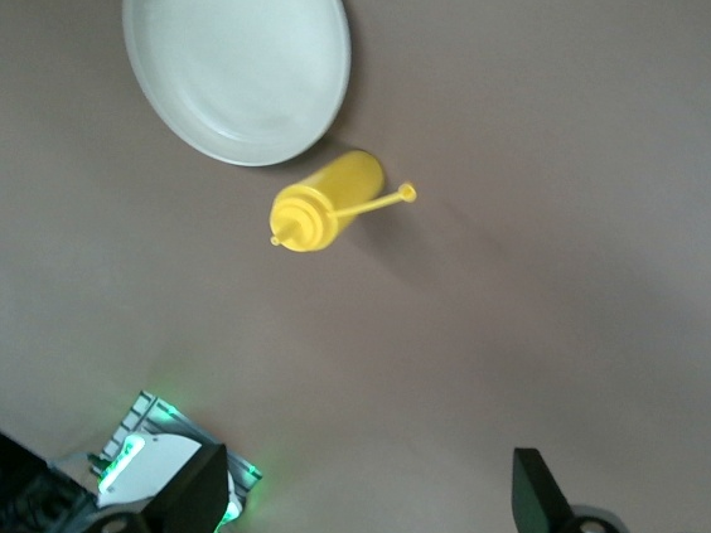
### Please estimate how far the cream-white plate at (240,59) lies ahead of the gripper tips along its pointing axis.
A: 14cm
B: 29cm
B

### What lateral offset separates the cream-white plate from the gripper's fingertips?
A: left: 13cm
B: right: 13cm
A

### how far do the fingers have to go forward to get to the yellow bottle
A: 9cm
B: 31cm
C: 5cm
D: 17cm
D

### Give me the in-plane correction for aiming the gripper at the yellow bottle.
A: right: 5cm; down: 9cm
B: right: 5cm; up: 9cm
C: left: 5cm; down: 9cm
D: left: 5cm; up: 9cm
D

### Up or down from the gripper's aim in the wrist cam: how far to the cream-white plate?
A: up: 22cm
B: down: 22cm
A

